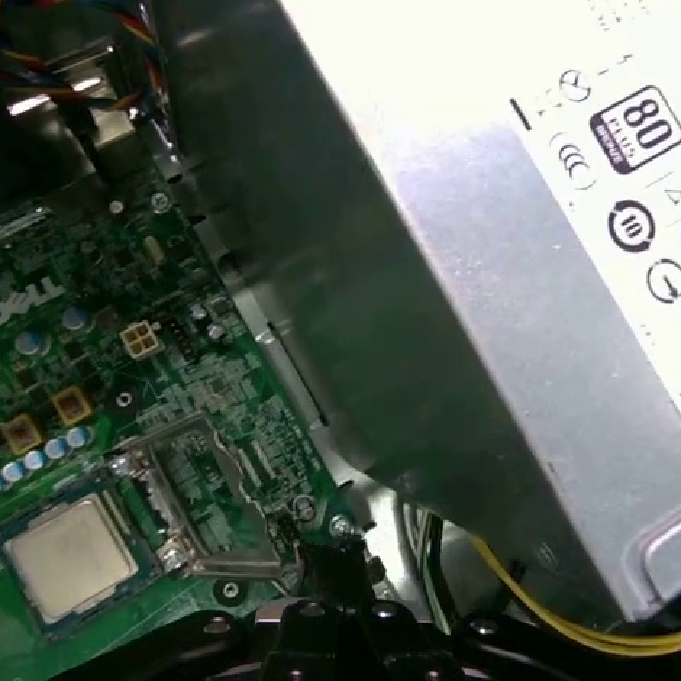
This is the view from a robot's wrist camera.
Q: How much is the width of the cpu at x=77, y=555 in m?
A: 0.034 m
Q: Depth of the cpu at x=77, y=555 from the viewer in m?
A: 0.187 m
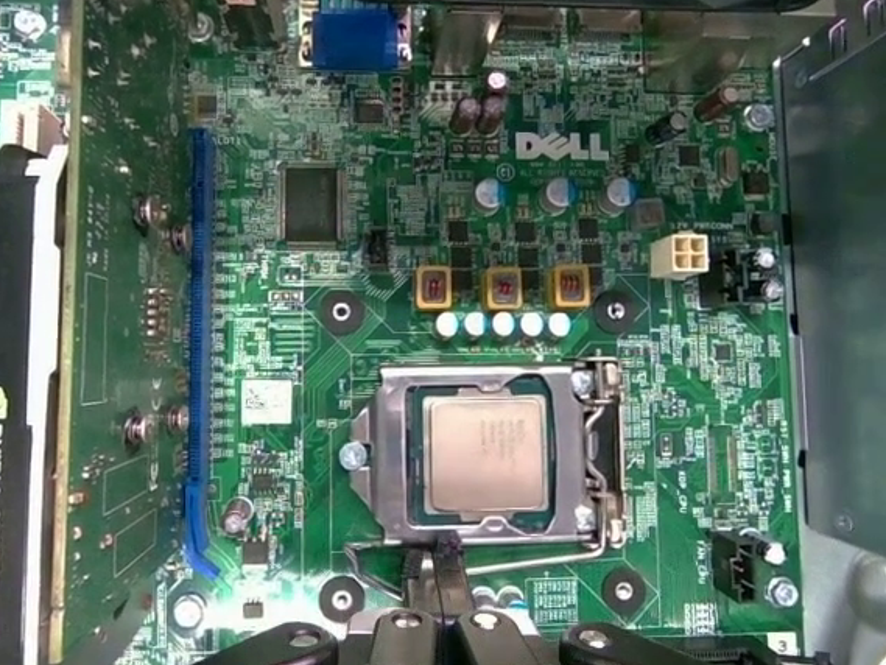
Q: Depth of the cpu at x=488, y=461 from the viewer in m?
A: 0.161 m
